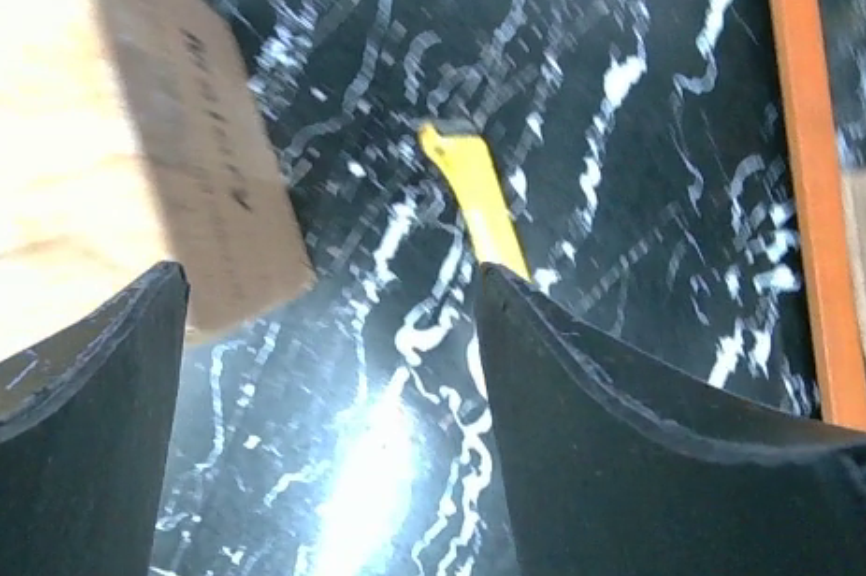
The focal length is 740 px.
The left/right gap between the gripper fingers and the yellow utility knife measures 7 cm right.
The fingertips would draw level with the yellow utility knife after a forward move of 18 cm.
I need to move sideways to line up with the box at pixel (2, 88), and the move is 9 cm left.
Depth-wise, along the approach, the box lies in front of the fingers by 7 cm.
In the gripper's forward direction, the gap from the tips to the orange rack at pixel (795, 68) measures 21 cm.
